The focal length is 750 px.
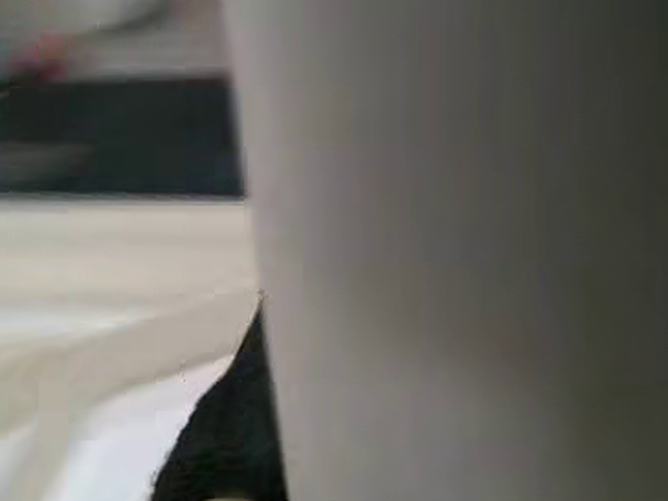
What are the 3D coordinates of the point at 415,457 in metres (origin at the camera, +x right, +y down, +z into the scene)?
(0.007, 0.017, 0.062)

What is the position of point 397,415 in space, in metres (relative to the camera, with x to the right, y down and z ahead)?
(0.005, 0.013, 0.061)

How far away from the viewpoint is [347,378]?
6.2 cm

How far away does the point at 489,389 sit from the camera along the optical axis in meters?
0.055

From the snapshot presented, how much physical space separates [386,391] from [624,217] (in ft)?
0.079

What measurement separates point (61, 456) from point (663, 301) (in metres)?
0.311

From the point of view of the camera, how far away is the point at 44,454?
32.1cm

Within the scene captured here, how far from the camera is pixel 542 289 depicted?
0.050 meters

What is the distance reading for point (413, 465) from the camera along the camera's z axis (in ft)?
0.204

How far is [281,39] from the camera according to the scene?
5.3 centimetres

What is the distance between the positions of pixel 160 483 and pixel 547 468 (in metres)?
0.040

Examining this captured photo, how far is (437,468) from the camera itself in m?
0.061

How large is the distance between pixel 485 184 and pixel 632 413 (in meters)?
0.021

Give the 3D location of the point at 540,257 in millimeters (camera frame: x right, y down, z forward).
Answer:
(14, 1, 49)

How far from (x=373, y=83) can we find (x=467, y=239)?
1.2cm

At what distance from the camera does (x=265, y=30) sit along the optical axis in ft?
0.179

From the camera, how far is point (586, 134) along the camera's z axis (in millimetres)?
46
